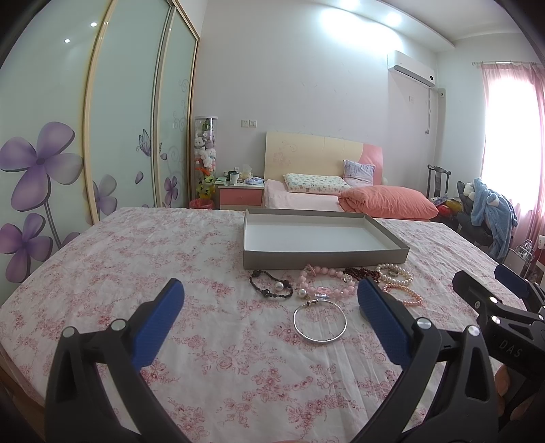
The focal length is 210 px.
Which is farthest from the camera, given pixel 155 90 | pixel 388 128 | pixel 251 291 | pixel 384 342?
pixel 388 128

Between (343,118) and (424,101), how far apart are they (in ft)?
5.016

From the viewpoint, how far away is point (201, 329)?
0.212 m

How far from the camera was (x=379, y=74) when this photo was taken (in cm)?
197.1

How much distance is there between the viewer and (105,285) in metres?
0.242

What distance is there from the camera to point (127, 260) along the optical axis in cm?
31.2

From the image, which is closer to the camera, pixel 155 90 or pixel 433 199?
pixel 155 90

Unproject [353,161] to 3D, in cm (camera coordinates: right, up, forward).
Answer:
(98.4, 74.2, 232.5)

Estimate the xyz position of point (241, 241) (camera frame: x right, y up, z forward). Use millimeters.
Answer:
(-61, -39, 425)

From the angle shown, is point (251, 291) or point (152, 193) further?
point (152, 193)

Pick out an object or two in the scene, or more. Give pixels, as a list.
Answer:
- thin silver bangle (320, 323)
- black bead bracelet (270, 285)

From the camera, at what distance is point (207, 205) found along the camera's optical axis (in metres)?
2.076

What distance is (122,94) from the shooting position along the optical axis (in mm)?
835

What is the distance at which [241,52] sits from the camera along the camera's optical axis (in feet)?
5.983

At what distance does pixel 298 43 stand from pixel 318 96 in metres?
0.763

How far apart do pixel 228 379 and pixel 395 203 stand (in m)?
1.456

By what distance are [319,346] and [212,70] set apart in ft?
8.664

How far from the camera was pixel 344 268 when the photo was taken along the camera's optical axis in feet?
1.147
